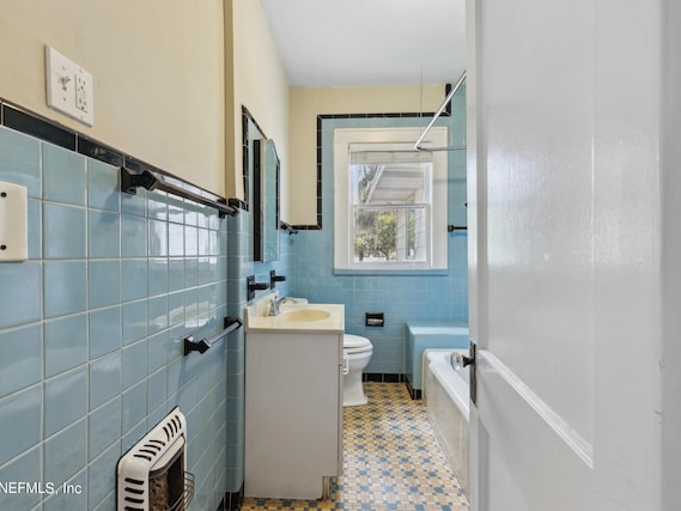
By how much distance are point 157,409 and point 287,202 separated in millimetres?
2332

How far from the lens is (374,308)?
322cm

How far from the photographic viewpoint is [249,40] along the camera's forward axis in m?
1.86

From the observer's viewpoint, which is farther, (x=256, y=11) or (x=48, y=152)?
(x=256, y=11)

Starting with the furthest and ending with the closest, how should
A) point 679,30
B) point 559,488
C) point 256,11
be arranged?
point 256,11 > point 559,488 > point 679,30

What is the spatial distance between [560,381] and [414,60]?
2.88 metres

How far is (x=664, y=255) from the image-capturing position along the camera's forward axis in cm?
31

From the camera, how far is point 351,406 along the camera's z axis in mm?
2666

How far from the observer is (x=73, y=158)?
2.22 ft

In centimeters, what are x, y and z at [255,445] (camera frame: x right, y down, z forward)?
(-41, 90, 168)

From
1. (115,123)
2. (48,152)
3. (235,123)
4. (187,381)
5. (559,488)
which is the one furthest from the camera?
(235,123)

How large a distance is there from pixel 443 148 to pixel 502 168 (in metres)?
2.47

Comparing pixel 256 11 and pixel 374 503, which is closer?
pixel 374 503

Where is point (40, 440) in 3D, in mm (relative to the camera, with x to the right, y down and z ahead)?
(-520, 321, 604)

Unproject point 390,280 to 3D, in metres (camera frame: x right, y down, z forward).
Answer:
(0.45, 0.23, 3.24)

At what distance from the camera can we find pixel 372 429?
7.66 feet

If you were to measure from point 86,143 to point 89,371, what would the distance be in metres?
0.47

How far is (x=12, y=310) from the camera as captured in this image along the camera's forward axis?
0.55m

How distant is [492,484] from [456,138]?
2941mm

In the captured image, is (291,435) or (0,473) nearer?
(0,473)

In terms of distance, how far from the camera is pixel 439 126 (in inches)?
126

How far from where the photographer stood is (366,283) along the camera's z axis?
128 inches

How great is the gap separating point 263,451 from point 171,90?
1564 mm
